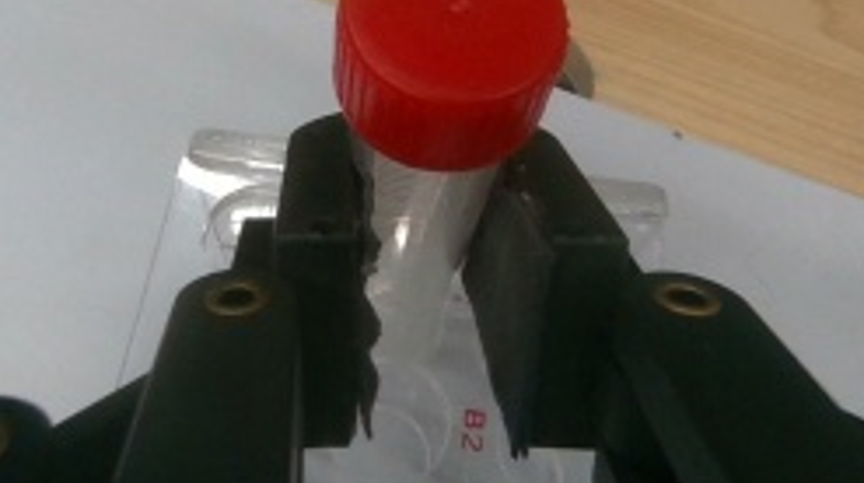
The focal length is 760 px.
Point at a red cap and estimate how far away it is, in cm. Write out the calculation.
Pixel: (452, 26)
Opposite edges: (335, 41), (562, 56)
Size in the image = sqrt((562 - 335)^2 + (56 - 41)^2) = 227 px
Physical size ≈ 1.7 cm
Distance from the camera = focal length * physical size / size in the image = 760 * 1.7 / 227 = 5.7 cm
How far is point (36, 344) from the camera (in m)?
0.184
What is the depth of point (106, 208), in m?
0.201
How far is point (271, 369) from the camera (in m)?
0.061
